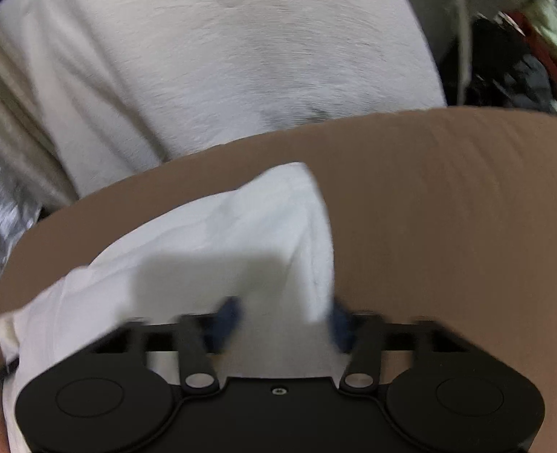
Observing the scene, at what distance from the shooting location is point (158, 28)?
284 millimetres

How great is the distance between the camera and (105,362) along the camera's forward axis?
0.05 m

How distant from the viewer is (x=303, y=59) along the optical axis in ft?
1.09

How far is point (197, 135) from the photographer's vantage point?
394mm

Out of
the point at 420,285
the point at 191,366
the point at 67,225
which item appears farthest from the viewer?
the point at 67,225

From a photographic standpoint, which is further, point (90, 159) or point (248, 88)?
point (90, 159)

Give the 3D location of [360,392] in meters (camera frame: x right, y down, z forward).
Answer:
(0.019, 0.038, 0.050)

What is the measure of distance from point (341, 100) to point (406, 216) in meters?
0.28

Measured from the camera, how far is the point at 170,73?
330mm

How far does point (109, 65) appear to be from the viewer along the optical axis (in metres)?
0.32

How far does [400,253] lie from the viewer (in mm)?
141

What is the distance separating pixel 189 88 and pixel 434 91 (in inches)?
15.09

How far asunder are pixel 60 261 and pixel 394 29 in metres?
0.58

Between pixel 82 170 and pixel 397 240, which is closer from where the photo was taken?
pixel 397 240

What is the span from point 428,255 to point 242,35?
1.196 feet

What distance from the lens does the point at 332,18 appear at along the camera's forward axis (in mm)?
287

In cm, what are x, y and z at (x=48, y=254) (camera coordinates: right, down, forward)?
(-38.0, 4.1, 31.8)
